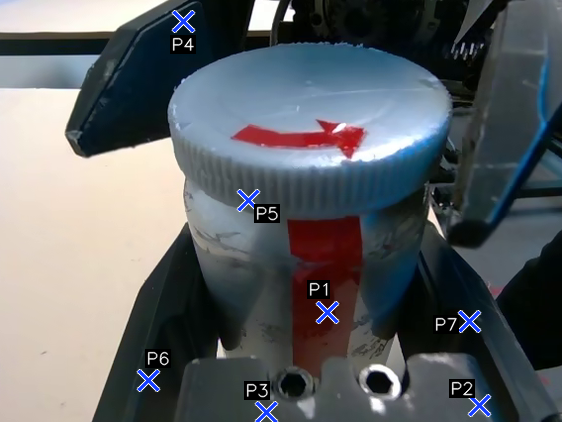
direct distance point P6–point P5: 41 millimeters.
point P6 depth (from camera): 75 millimeters.
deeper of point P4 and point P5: Point P4.
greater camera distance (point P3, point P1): Point P1.
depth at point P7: 82 millimeters.
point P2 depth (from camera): 63 millimeters.
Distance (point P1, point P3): 28 millimeters.
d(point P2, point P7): 21 millimeters.
